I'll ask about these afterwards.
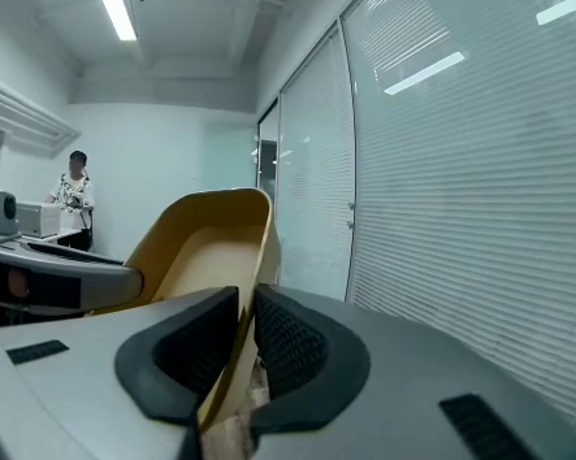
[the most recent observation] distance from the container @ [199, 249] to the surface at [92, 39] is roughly 3.4 meters
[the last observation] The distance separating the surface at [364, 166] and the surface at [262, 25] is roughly 2.4 meters.
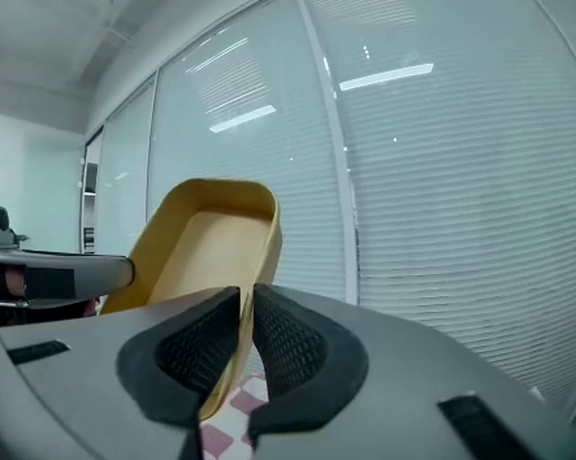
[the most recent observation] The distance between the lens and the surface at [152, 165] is 0.9 meters.
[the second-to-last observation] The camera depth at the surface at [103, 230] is 2.0 meters.
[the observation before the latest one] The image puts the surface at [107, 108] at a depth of 1.6 meters.
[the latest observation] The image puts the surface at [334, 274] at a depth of 0.6 meters.
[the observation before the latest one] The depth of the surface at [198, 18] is 1.3 meters.
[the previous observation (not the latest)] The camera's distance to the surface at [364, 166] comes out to 0.9 meters.
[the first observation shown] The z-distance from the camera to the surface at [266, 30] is 1.7 meters.
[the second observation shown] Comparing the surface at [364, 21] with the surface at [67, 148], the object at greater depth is the surface at [67, 148].
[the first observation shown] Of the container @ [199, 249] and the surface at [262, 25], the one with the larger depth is the surface at [262, 25].
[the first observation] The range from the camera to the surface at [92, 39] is 0.9 meters.
